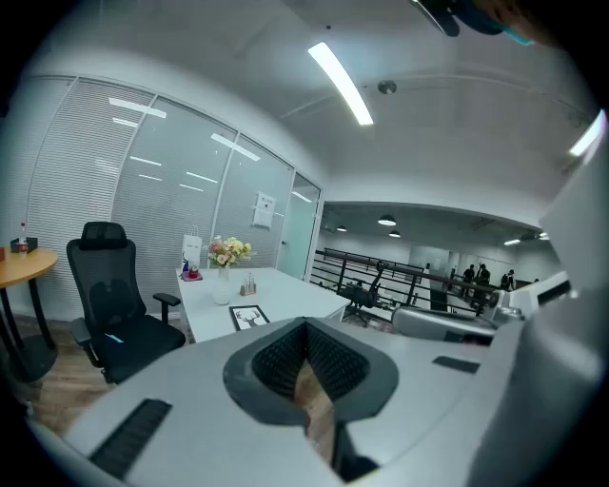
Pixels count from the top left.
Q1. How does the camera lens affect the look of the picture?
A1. It's a wide fisheye view, with curved lines and dark corners.

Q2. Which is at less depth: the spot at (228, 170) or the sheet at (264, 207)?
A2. spot at (228, 170)

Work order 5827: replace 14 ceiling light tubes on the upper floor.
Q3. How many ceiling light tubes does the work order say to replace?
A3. 14 tubes

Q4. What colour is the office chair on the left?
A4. Black

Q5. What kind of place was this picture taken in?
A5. It looks like an office with desks and glass partitions, next to a railing that overlooks another area.

